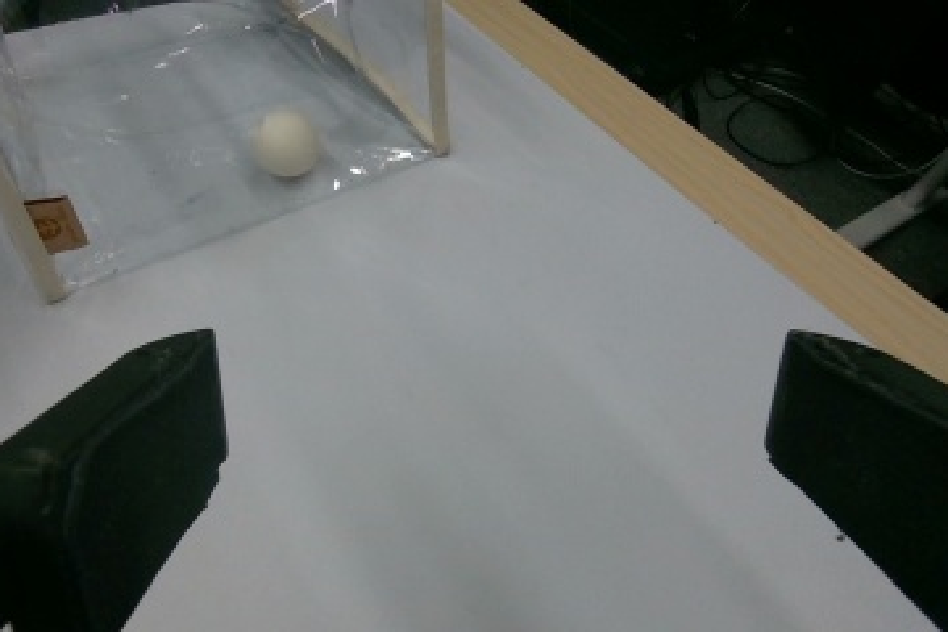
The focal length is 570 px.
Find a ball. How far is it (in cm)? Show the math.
Location: (288, 143)
Edge pixels: (285, 106), (285, 177)
Apparent size = 177 - 106 = 71 px
Real size ≈ 4.1 cm
Distance from the camera = focal length × real size / apparent size = 570 × 4.1 / 71 = 32.9 cm
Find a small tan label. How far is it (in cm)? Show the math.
Location: (53, 225)
Edge pixels: (44, 197), (70, 249)
Apparent size = √((70 - 44)² + (249 - 197)²) = 58 px
Real size ≈ 2.8 cm
Distance from the camera = focal length × real size / apparent size = 570 × 2.8 / 58 = 27.5 cm
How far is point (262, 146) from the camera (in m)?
0.342
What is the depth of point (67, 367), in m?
0.269
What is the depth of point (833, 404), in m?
0.078
